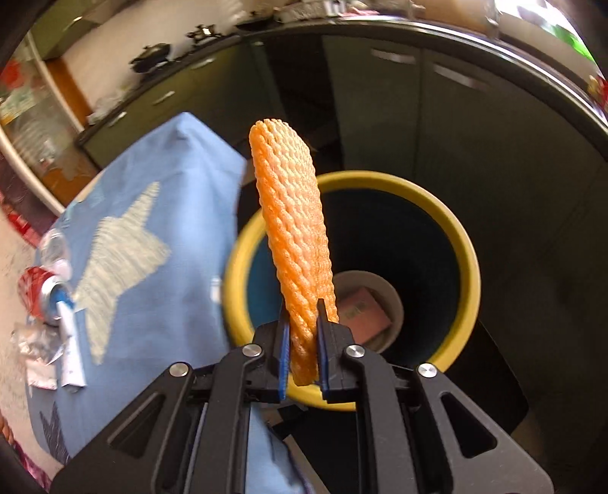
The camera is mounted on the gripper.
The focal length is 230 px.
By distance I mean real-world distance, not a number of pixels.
<question>What distance is there between the spot at pixel column 438, row 246 and the spot at pixel column 281, row 321? Tell me briefly.</question>
<answer>Roughly 191 mm.</answer>
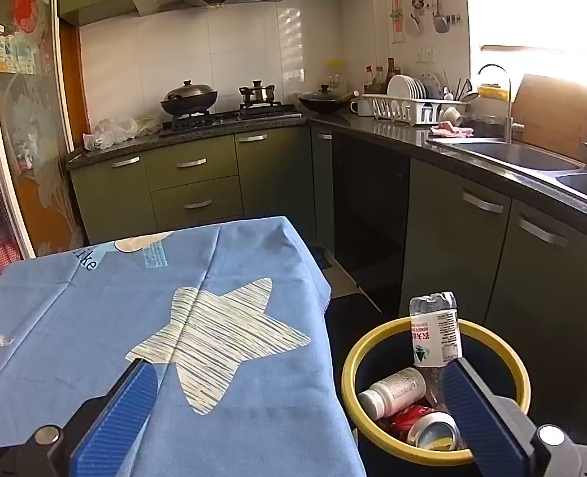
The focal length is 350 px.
<question>What distance is there between the spot at pixel column 212, row 148 and the spot at pixel column 445, row 34? Tell me briefly.</question>
<answer>Roughly 1262 mm.</answer>
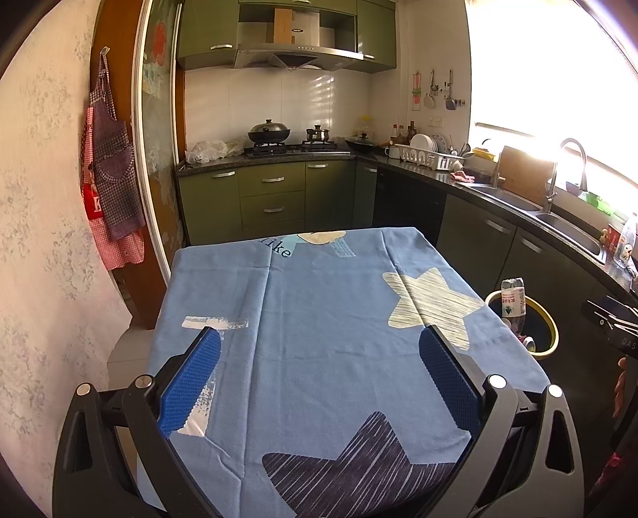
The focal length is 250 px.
<question>What distance is there between the spot at pixel column 311, row 362 and the spot at pixel column 211, row 222? Tell me briefly.</question>
<answer>Roughly 1478 mm.</answer>
